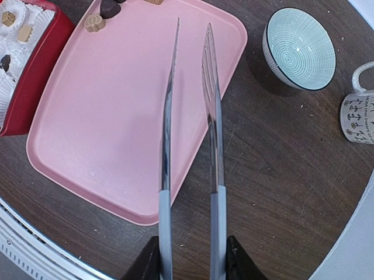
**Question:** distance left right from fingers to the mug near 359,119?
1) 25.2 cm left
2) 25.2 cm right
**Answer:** 2)

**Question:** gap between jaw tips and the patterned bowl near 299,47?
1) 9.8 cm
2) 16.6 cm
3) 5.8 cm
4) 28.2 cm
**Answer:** 4)

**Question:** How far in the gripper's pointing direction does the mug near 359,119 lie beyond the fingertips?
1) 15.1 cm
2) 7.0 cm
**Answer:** 1)

